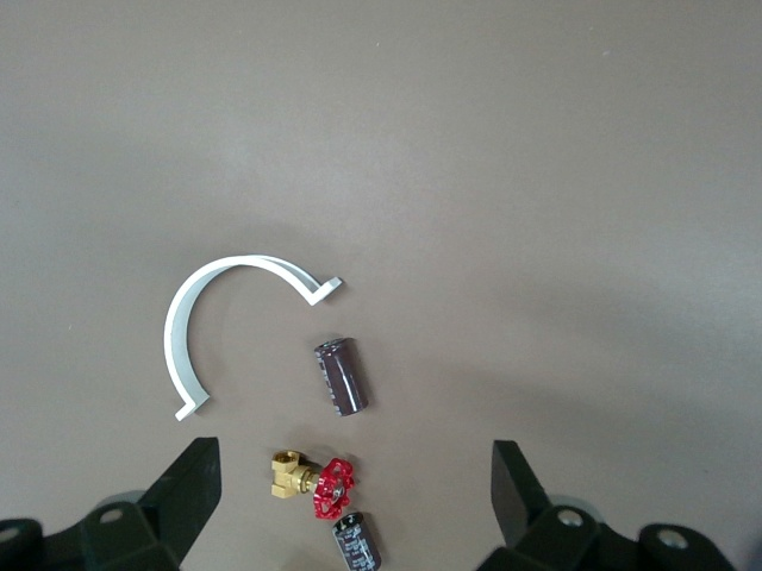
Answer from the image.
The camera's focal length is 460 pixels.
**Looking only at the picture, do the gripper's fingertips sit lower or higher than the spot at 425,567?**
The gripper's fingertips are higher in the picture.

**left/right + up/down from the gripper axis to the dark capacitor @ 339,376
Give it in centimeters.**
Shift 2.8 cm left and 3.0 cm down.

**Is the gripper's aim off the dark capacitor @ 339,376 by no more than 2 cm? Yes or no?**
No

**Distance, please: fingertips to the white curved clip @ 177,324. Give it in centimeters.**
That's about 31.5 cm.

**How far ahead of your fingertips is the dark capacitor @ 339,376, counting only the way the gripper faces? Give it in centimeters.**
About 22.3 cm, forward only.

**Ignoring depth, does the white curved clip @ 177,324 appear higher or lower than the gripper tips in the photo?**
In the photo, the white curved clip @ 177,324 appears higher than the gripper tips.

